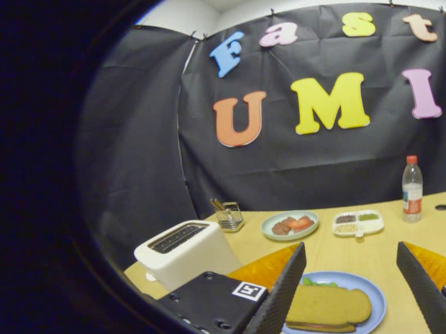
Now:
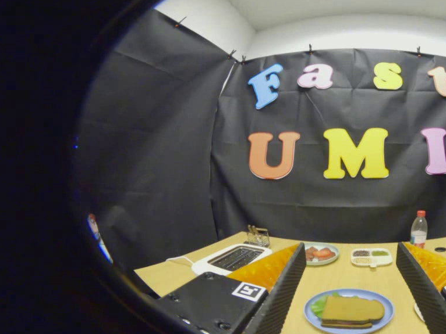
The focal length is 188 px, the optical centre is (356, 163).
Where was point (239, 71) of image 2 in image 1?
[201, 47]
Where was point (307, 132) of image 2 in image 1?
[273, 89]
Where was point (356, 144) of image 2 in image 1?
[328, 92]
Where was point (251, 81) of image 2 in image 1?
[212, 53]
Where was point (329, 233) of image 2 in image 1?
[309, 198]
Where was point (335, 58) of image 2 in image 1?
[299, 16]
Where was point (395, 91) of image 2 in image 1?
[368, 37]
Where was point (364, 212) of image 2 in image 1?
[347, 169]
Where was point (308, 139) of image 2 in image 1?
[275, 96]
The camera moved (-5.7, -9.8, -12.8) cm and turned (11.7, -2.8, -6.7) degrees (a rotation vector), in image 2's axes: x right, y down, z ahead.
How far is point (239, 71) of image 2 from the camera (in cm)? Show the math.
In image 1: (201, 47)
Lens distortion: too large to triangulate
Estimated depth ≈ 99.9 cm
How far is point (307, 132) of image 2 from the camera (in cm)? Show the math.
In image 1: (273, 89)
Lens distortion: too large to triangulate
Estimated depth ≈ 103.9 cm
